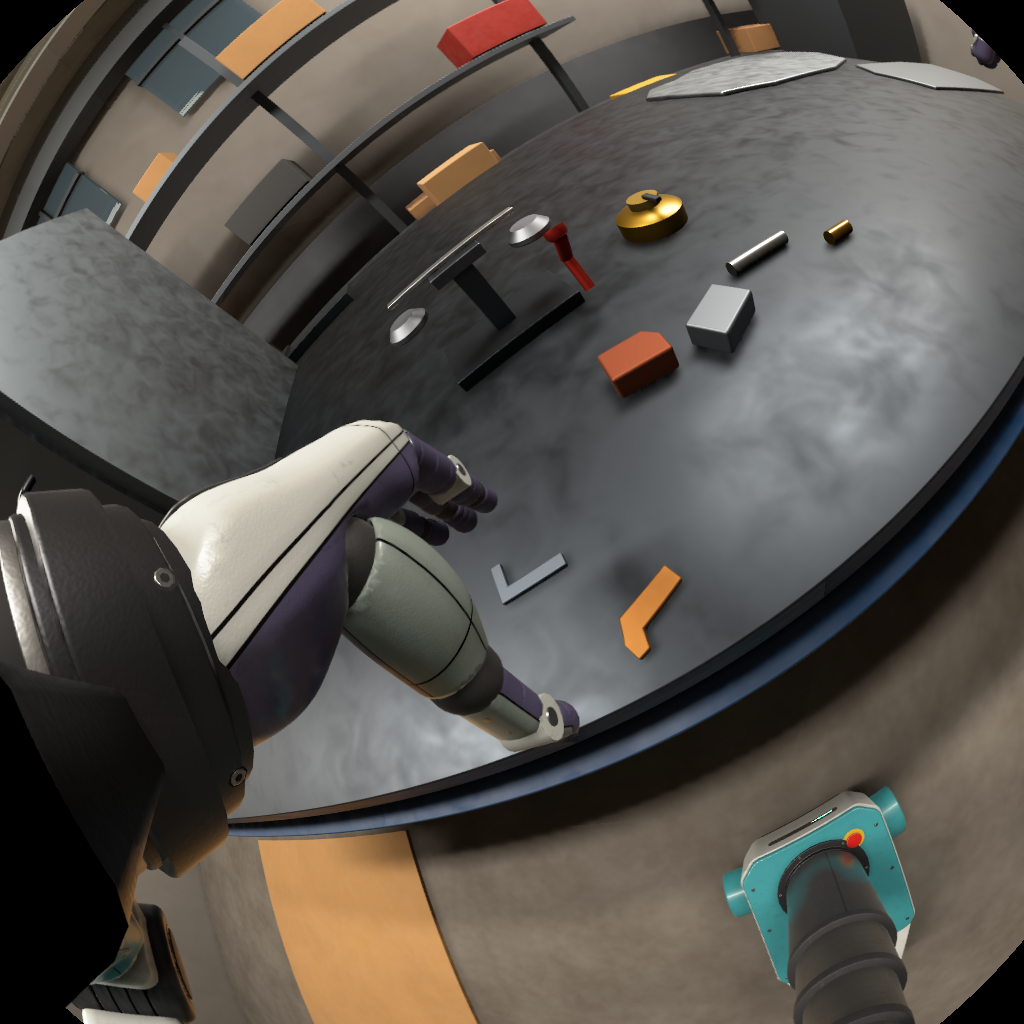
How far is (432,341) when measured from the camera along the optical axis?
593 millimetres

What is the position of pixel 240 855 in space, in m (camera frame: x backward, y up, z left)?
(-1.591, -2.384, 1.884)

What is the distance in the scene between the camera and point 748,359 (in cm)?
27.1

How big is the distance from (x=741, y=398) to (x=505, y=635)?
0.840ft

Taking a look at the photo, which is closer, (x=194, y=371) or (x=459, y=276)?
(x=459, y=276)

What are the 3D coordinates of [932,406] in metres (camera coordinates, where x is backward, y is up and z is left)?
(-0.164, 0.074, -0.297)

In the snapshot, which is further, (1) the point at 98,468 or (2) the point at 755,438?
(1) the point at 98,468

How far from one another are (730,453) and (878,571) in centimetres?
16.0

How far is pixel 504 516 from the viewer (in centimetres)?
34.8

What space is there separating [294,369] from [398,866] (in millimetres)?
1834

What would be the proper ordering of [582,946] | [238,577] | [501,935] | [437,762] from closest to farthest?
[238,577] < [437,762] < [582,946] < [501,935]

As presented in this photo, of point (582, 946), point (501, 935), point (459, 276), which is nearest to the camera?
point (459, 276)

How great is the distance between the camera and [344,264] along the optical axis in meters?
2.48

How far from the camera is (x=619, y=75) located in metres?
1.73

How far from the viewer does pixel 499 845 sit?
96.1cm

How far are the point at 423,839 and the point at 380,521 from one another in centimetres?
158.3

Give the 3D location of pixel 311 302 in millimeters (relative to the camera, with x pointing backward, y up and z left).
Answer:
(-2607, 1655, 1584)

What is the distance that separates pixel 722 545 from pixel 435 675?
0.21 m

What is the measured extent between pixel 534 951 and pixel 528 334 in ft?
5.21

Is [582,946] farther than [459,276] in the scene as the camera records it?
Yes

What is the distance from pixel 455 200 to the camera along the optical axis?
1.12 metres

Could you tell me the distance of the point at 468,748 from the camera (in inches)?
10.56

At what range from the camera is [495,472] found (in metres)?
0.38
